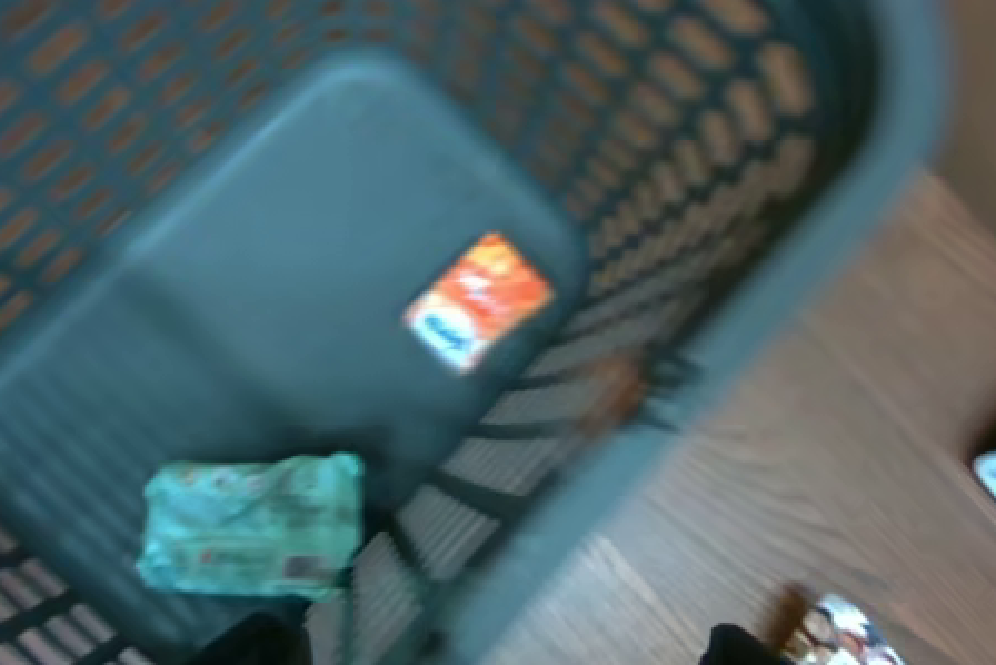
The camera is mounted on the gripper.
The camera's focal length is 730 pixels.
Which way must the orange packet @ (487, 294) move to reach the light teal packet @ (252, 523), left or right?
left
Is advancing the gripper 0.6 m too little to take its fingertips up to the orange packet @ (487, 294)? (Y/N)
N.
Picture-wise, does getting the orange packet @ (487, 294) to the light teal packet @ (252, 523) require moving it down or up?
down
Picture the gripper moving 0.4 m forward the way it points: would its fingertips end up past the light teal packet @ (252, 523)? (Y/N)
Y.
